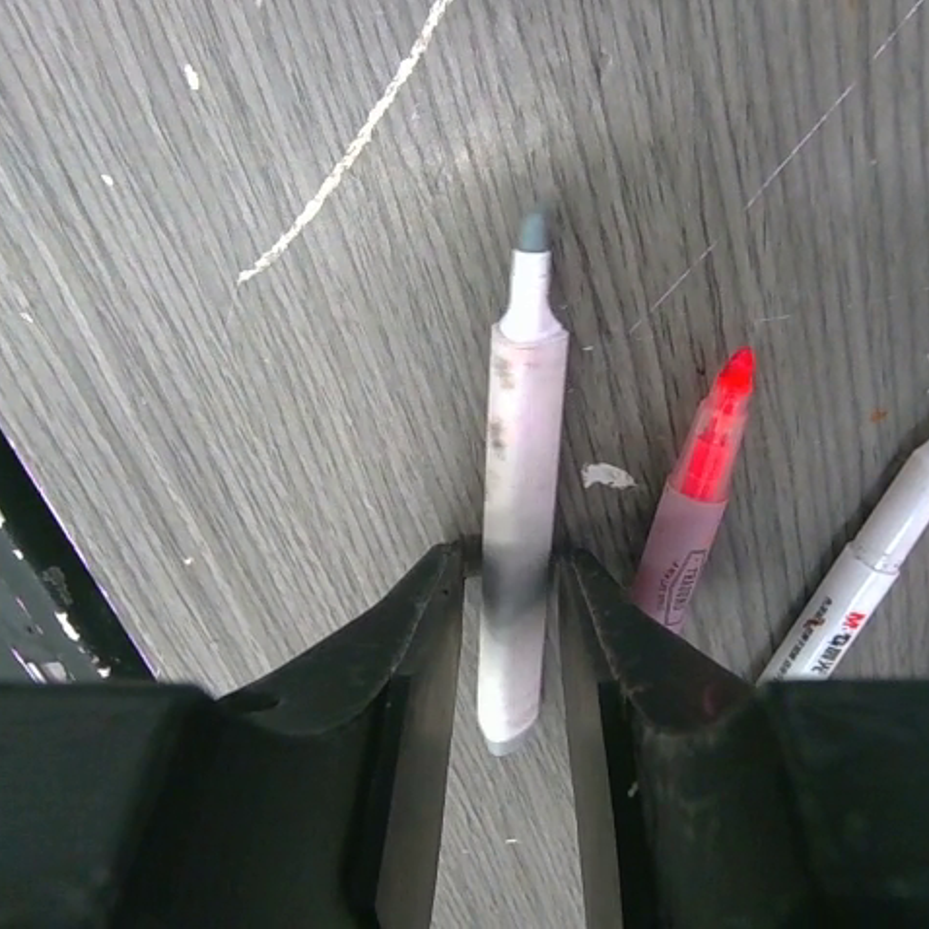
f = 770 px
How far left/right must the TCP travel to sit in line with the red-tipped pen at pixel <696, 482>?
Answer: right by 0.032 metres
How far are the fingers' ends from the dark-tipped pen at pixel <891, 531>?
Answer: 0.069 metres
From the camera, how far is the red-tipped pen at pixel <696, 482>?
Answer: 0.128 metres
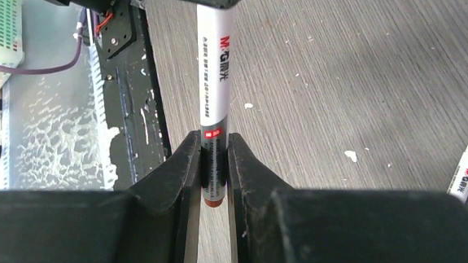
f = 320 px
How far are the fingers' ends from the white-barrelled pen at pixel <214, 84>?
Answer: 0.055 metres
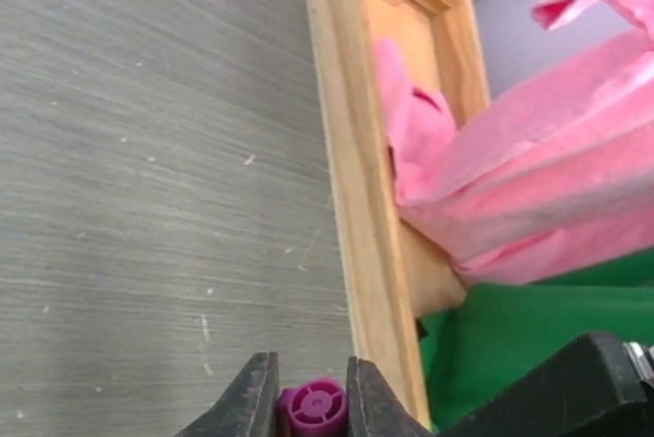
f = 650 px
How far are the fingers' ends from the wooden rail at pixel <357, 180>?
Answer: 0.401 metres
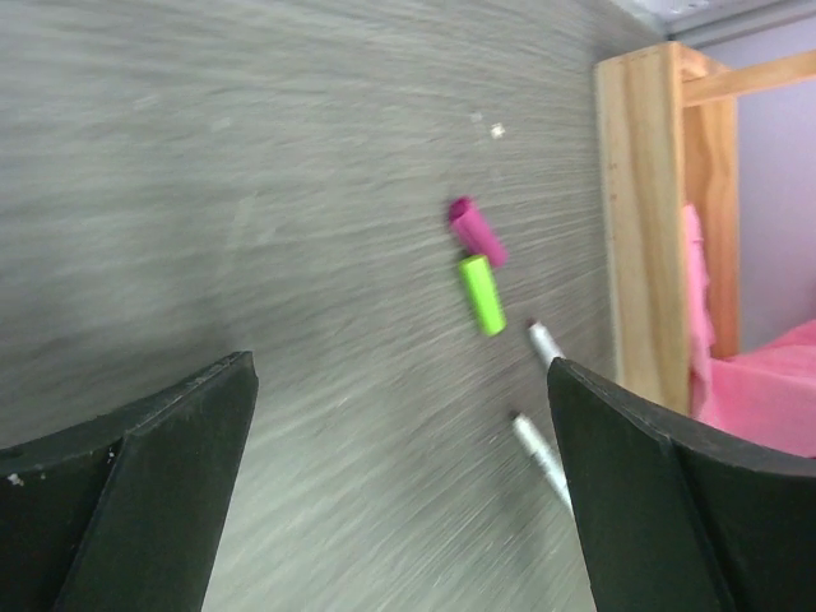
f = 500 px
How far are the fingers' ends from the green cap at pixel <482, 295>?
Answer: 0.097 metres
